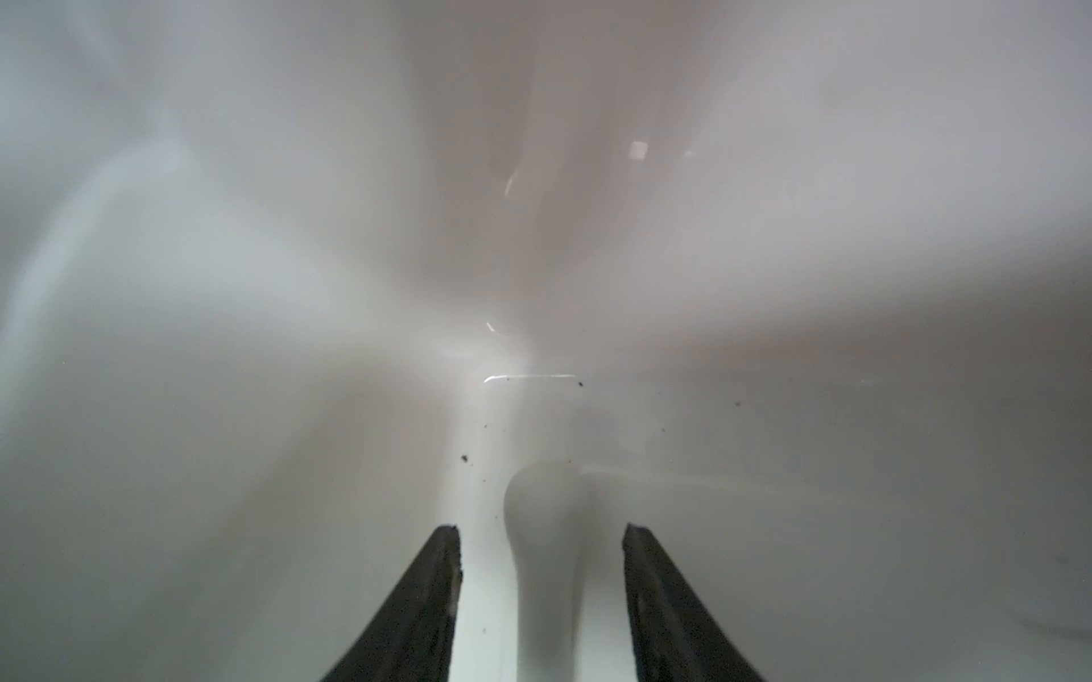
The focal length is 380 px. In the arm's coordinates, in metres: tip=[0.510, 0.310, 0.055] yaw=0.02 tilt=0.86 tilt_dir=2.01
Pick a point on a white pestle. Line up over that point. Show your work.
White pestle: pixel (546, 567)
Where the gripper would land: (578, 528)
Error right in the picture ≈ -0.011 m
Error up in the picture ≈ -0.011 m
Picture right, in the arm's axes = (cos(yaw), sin(yaw)) = (cos(0.02), sin(0.02)) = (1.000, 0.020)
Picture up, in the arm's axes = (-sin(yaw), cos(yaw)) = (-0.020, 1.000)
Move = error right × picture right + error up × picture up = -0.011 × (1.000, 0.020) + (-0.011) × (-0.020, 1.000) = (-0.011, -0.011) m
New position = tip + move = (0.510, 0.310) + (-0.011, -0.011) = (0.499, 0.299) m
Length of the move = √((-0.011)² + (-0.011)²) = 0.016 m
Lined up to begin with (within 0.02 m)? 0.016 < 0.02, so yes
